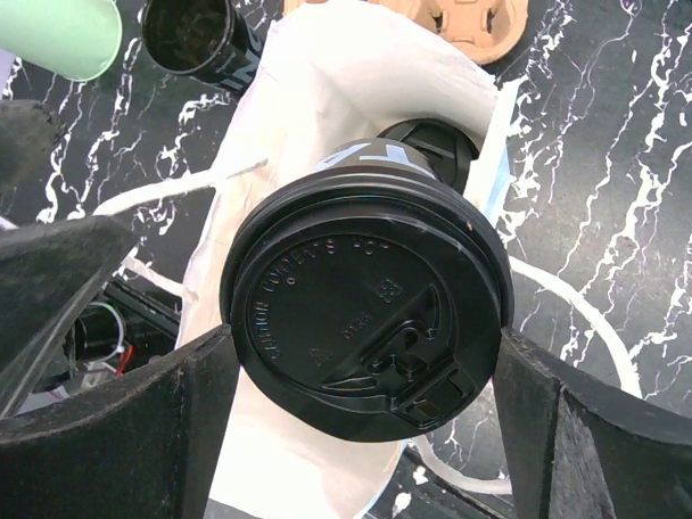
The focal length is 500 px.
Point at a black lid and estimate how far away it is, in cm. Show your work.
Location: (367, 313)
Edges: (229, 256), (497, 345)
Span in the image = √((497 - 229)² + (345 - 256)²) = 282 px
True span ≈ 7.9 cm
Depth = focal length · true span / span in the image = 500 · 7.9 / 282 = 14.0 cm
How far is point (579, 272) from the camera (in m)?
0.44
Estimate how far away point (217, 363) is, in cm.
13.0
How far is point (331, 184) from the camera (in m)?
0.13
